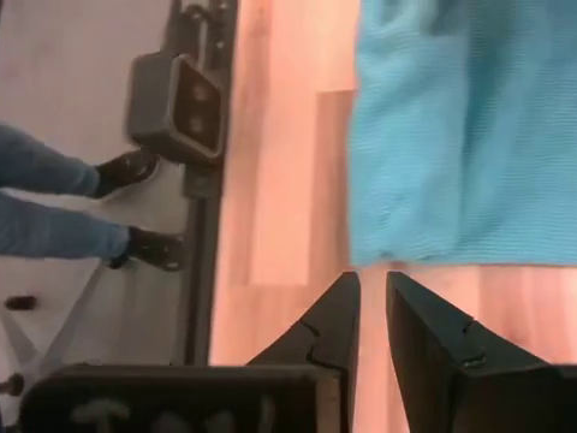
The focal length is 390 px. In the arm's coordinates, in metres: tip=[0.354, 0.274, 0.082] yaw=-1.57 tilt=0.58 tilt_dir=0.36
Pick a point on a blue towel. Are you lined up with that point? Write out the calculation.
Blue towel: pixel (516, 160)
Going straight down, the gripper lands at: (394, 287)
Error right in the image ~ 0.060 m
Error up in the image ~ 0.060 m
Image right, in the arm's axes = (cos(yaw), sin(yaw)) = (cos(-1.57), sin(-1.57)) = (0.001, -1.000)
Image up, in the arm's axes = (-sin(yaw), cos(yaw)) = (1.000, 0.001)
Move = error right * image right + error up * image up = 0.060 * (0.001, -1.000) + 0.060 * (1.000, 0.001) = (0.060, -0.060) m
New position = tip + move = (0.354, 0.274) + (0.060, -0.060) = (0.414, 0.214) m
Length of the move = sqrt(0.060**2 + (-0.060)**2) = 0.085 m
Lined up (within 0.02 m)? 0.085 >= 0.02, so no
